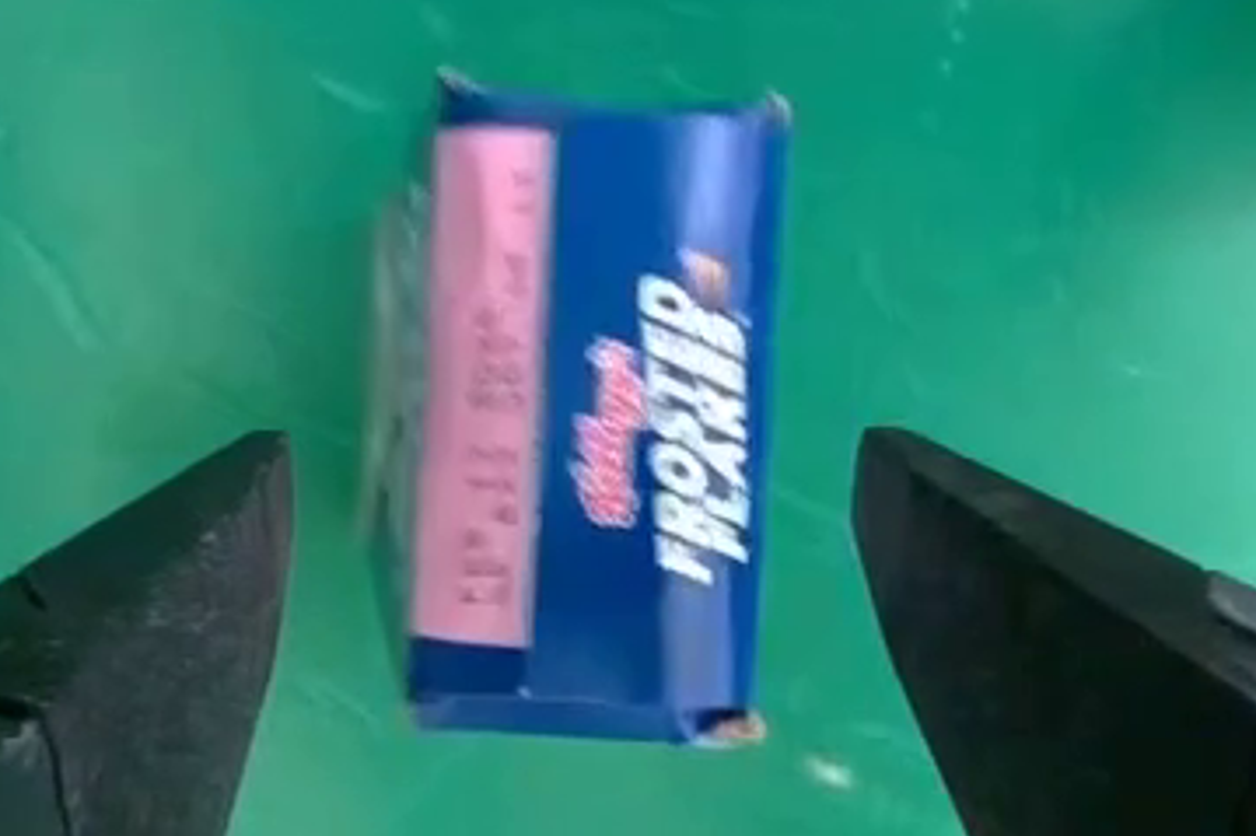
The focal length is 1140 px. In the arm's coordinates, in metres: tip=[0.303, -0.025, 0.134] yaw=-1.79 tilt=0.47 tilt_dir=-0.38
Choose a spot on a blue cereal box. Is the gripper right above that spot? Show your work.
Blue cereal box: pixel (586, 407)
Going straight down, the gripper lands at: (586, 489)
Error right in the image: about -0.001 m
Error up in the image: about 0.008 m
Image right, in the arm's axes = (cos(yaw), sin(yaw)) = (cos(-1.79), sin(-1.79)) = (-0.217, -0.976)
Image up, in the arm's axes = (-sin(yaw), cos(yaw)) = (0.976, -0.217)
Move = error right * image right + error up * image up = -0.001 * (-0.217, -0.976) + 0.008 * (0.976, -0.217) = (0.008, -0.001) m
New position = tip + move = (0.303, -0.025) + (0.008, -0.001) = (0.311, -0.026) m
Distance to move = sqrt(0.008^2 + (-0.001)^2) = 0.008 m
Lined up (within 0.02 m)? 0.008 < 0.02, so yes
